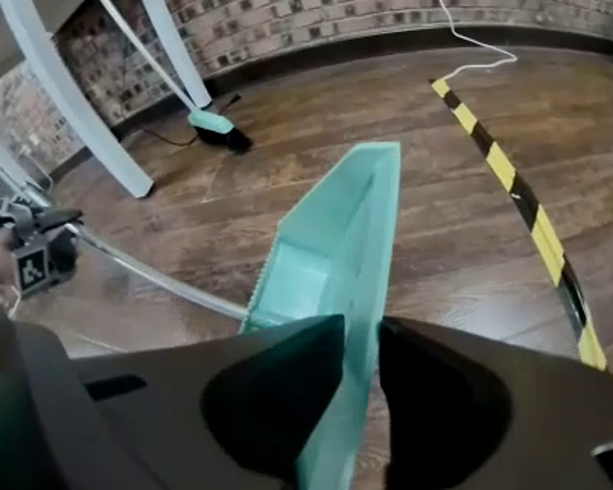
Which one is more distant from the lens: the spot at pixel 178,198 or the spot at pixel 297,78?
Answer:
The spot at pixel 297,78
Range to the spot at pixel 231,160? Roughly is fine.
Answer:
Roughly 57cm
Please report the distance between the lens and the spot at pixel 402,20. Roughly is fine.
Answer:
Roughly 53cm
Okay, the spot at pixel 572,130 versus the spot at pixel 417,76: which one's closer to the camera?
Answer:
The spot at pixel 572,130
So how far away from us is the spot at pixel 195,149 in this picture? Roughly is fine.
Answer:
Roughly 68cm
